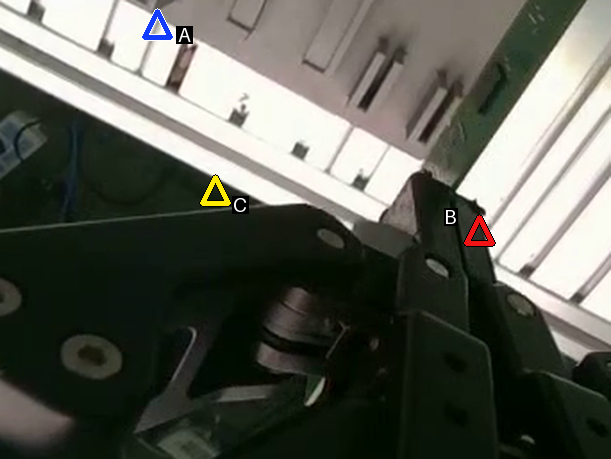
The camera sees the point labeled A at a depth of 39.8 cm.
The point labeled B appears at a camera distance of 15.2 cm.
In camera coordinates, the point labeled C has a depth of 137.0 cm.
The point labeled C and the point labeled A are 97.7 cm apart.
